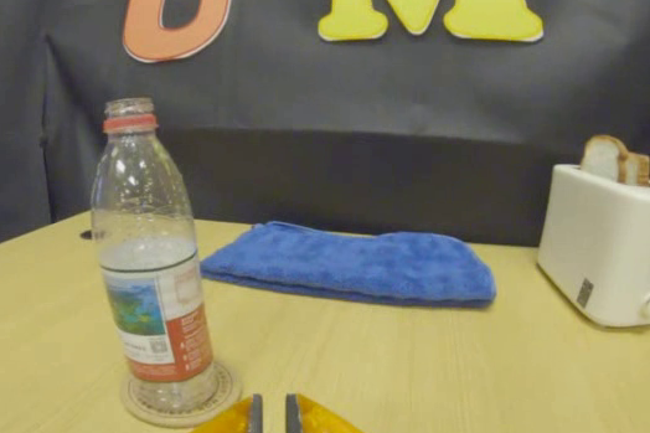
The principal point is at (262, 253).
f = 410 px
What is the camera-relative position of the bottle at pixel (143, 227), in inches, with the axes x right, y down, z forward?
(-2.7, -0.6, 8.6)
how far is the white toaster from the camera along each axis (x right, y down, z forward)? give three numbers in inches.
(14.3, -1.1, 12.2)
